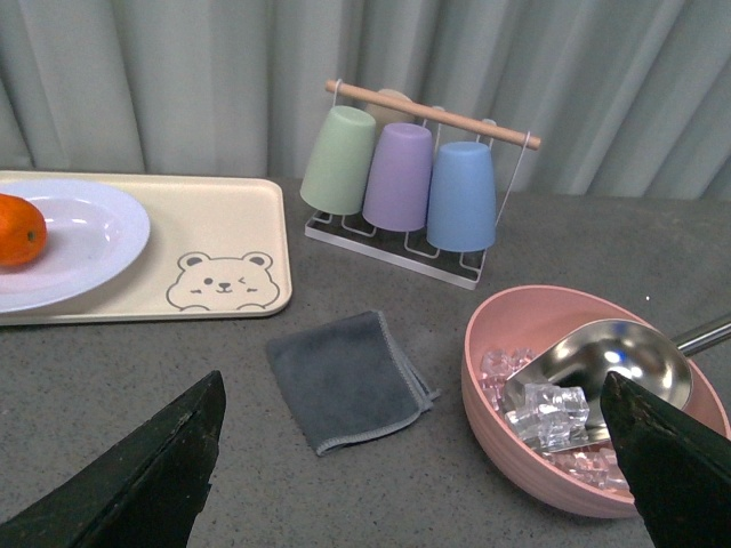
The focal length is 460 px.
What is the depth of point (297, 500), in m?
0.334
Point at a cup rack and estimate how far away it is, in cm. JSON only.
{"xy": [447, 118], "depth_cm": 51.9}
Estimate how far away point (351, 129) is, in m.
0.490
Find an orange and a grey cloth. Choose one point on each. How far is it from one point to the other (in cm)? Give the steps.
Orange: pixel (18, 230), depth ≈ 44.2 cm
Grey cloth: pixel (350, 376), depth ≈ 41.9 cm
Offset across the image ≈ 35.4 cm
Depth offset = 44.2 - 41.9 = 2.3 cm
Straight-line distance = sqrt(offset across the image^2 + depth offset^2) = sqrt(35.4^2 + 2.3^2) = 35.5 cm
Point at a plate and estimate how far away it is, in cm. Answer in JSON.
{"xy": [86, 247], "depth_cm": 51.2}
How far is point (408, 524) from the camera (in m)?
0.332
